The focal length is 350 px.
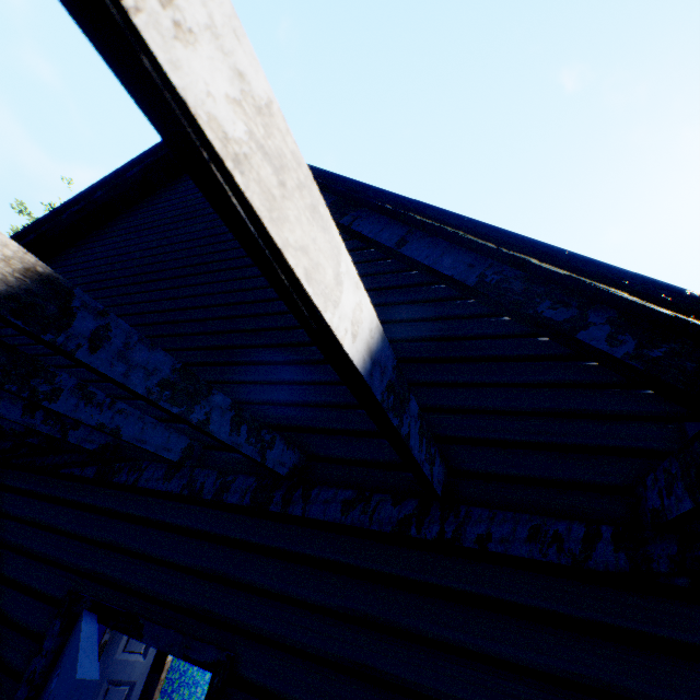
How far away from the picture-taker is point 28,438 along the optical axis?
2.78 m

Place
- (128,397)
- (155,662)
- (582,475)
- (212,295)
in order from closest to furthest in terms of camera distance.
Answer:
(582,475) → (128,397) → (212,295) → (155,662)

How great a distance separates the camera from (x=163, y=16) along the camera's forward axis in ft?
0.99

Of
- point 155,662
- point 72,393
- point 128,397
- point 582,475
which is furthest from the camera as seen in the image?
point 155,662

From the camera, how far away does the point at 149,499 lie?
2.27 metres

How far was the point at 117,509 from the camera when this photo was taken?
2311 mm

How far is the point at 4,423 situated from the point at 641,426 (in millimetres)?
4054

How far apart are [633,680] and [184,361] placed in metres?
3.09

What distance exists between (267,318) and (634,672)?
8.86 feet

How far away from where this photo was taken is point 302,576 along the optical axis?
1.69 m

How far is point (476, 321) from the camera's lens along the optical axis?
2152 millimetres

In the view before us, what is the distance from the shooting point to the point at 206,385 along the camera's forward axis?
1.36 metres

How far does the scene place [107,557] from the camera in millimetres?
2131

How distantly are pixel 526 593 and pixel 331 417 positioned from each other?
1230 millimetres

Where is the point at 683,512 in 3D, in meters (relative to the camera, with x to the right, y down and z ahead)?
(0.99, 0.48, 1.04)

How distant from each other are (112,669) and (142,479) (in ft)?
13.4

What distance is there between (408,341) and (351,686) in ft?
5.49

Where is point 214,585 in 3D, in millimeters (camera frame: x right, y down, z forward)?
(-699, 1219, 1811)

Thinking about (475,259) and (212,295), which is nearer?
(475,259)

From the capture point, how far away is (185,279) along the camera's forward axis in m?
3.70

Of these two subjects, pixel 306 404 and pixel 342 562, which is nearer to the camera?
pixel 342 562

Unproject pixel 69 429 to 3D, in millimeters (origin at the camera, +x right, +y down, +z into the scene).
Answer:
(-1871, 529, 2334)

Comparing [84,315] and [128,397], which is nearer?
[84,315]
